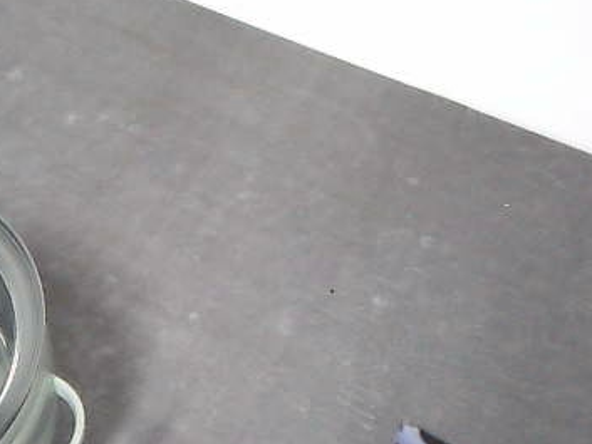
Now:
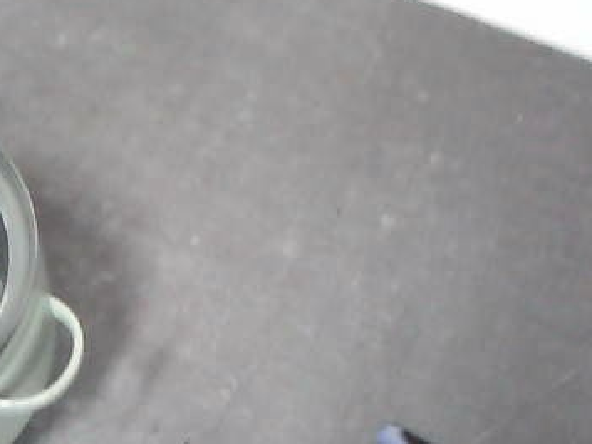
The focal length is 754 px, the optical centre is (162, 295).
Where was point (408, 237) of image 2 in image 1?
[399, 318]
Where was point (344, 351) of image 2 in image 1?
[336, 429]
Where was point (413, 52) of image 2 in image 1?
[405, 138]
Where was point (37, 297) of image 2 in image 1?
[42, 375]
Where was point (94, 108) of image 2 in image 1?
[100, 185]
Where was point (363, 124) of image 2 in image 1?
[356, 207]
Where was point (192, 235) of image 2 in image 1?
[190, 311]
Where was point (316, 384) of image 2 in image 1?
out of view
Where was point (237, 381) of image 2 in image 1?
out of view
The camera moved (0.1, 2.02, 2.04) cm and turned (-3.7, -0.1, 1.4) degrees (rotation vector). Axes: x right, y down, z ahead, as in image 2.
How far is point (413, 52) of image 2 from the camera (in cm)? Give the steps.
Match in image 1: (405, 138)
Lens distortion: small
Corrected for the turn = (405, 138) rotated by (3.7, 0.1, -1.4) degrees = (406, 80)
Parallax in y = 80 - 52 = 28 px
Pixels from centre = 80 - 295 = -215 px
Depth = (focal length · move down - pixels from centre · move ahead) / parallax = (754 · 2.02 - (-215) · 2.04) / 28 = (1523.08 - (-438.6)) / 28 = 1961.68 / 28 = 70.1 cm
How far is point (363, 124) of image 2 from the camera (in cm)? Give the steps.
Match in image 1: (356, 207)
Lens distortion: small
Corrected for the turn = (356, 207) rotated by (3.7, 0.1, -1.4) degrees = (357, 152)
Parallax in y = 152 - 124 = 28 px
Pixels from centre = 152 - 295 = -143 px
Depth = (focal length · move down - pixels from centre · move ahead) / parallax = (754 · 2.02 - (-143) · 2.04) / 28 = (1523.08 - (-291.72)) / 28 = 1814.8 / 28 = 64.8 cm
